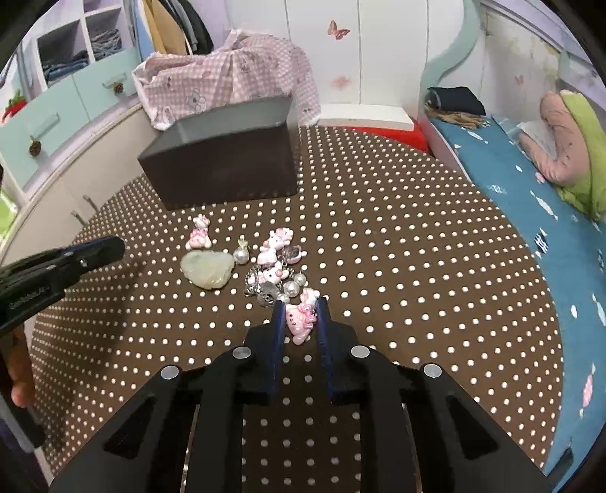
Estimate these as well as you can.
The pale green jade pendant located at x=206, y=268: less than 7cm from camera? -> no
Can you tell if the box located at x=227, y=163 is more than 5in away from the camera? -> yes
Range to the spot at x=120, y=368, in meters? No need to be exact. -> It's 0.12m away.
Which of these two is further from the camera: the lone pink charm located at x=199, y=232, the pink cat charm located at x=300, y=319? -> The lone pink charm, by depth.
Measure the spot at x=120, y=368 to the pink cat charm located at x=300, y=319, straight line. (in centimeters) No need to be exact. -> Roughly 14cm in a straight line.
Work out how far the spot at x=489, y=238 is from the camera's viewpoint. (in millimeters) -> About 148mm.
